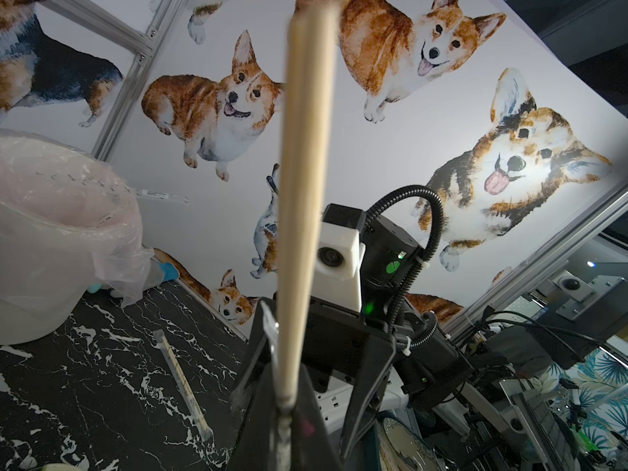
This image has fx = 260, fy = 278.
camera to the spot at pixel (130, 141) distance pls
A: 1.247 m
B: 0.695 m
B: 0.695 m
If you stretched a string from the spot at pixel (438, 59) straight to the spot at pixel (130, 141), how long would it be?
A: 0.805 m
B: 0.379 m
A: 0.805 m
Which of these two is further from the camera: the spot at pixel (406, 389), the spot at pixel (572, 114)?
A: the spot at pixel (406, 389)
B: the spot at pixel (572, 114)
B: the spot at pixel (572, 114)
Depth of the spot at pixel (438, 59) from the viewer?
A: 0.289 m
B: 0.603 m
B: 0.603 m
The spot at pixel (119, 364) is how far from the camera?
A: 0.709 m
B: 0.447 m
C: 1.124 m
B: 0.447 m
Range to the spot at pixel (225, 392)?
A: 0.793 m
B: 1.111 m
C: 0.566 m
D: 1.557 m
C: 0.566 m
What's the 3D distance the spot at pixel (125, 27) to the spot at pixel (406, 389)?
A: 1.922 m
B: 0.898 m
B: 0.898 m
